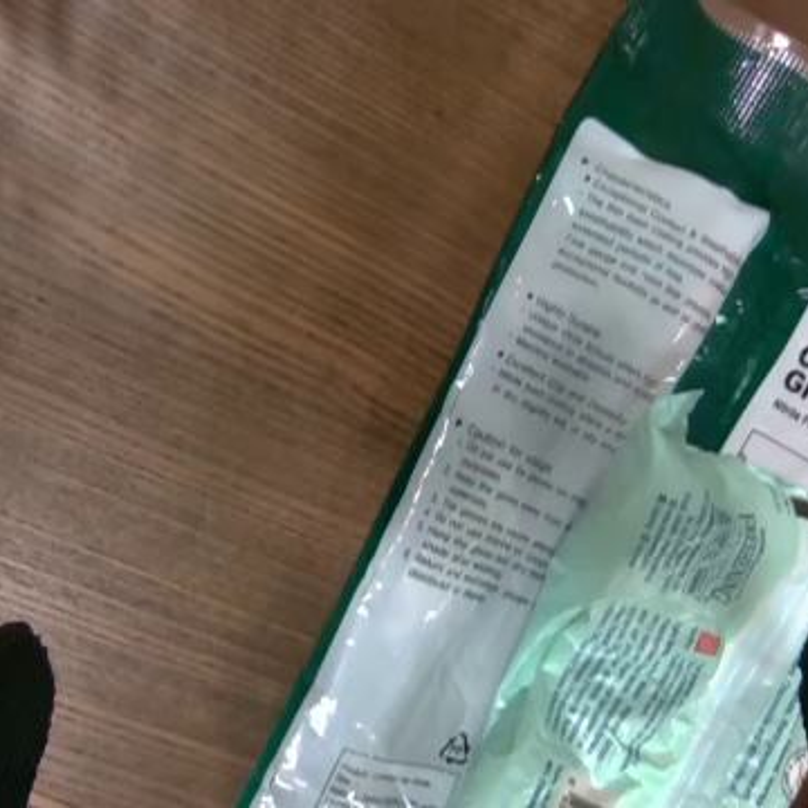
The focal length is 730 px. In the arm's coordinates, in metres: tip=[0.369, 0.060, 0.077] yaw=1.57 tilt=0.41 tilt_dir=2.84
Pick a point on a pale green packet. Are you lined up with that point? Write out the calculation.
Pale green packet: pixel (710, 559)
Spot straight below the gripper: (383, 518)
Gap right in the image ≈ 0.065 m
Gap up in the image ≈ -0.001 m
Image right, in the arm's axes = (cos(yaw), sin(yaw)) = (cos(1.57), sin(1.57)) = (0.001, 1.000)
Image up, in the arm's axes = (-sin(yaw), cos(yaw)) = (-1.000, 0.001)
Move = gap right * image right + gap up * image up = 0.065 * (0.001, 1.000) + (-0.001) * (-1.000, 0.001) = (0.001, 0.065) m
Target = tip + move = (0.369, 0.060) + (0.001, 0.065) = (0.370, 0.125) m
Length of the move = sqrt(0.001^2 + 0.065^2) = 0.065 m
Lined up (within 0.02 m)? 0.065 >= 0.02, so no
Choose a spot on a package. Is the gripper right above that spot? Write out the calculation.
Package: pixel (770, 256)
Spot straight below the gripper: (383, 518)
Gap right in the image ≈ 0.094 m
Gap up in the image ≈ 0.066 m
Image right, in the arm's axes = (cos(yaw), sin(yaw)) = (cos(1.57), sin(1.57)) = (0.001, 1.000)
Image up, in the arm's axes = (-sin(yaw), cos(yaw)) = (-1.000, 0.001)
Move = gap right * image right + gap up * image up = 0.094 * (0.001, 1.000) + 0.066 * (-1.000, 0.001) = (-0.066, 0.094) m
Target = tip + move = (0.369, 0.060) + (-0.066, 0.094) = (0.303, 0.154) m
Length of the move = sqrt((-0.066)^2 + 0.094^2) = 0.115 m
Lined up (within 0.02 m)? 0.115 >= 0.02, so no
